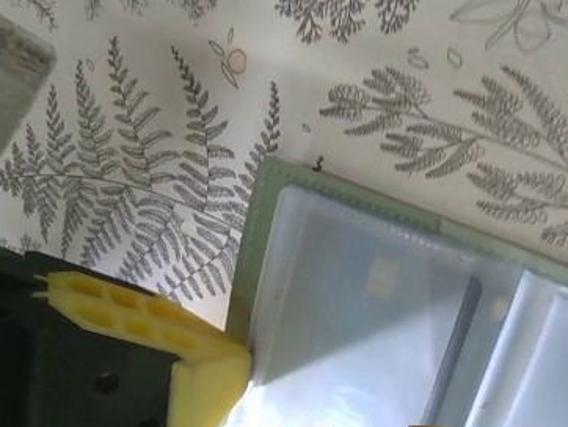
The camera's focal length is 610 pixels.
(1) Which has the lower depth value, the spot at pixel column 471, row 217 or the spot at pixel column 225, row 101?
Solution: spot at pixel column 471, row 217
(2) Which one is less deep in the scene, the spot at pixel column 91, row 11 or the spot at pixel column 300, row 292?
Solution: spot at pixel column 300, row 292
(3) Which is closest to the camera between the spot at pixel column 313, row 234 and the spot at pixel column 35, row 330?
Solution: spot at pixel column 35, row 330
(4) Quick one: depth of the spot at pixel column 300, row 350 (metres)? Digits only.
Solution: 0.181
